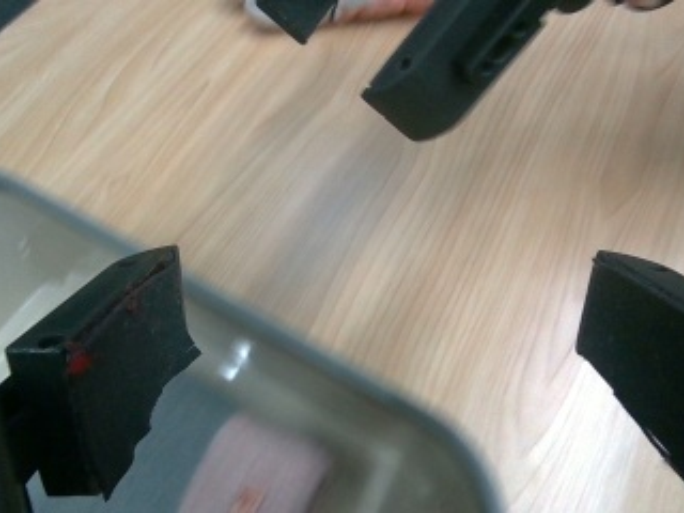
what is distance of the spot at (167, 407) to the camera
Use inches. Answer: around 9.2 in
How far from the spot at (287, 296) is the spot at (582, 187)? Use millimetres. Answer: around 192 mm
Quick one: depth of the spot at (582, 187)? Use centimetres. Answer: around 28.5 cm
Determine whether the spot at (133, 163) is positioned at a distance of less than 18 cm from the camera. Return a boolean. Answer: false
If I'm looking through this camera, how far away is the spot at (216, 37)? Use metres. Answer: around 0.361 m
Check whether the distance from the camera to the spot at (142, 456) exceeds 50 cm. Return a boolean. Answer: false
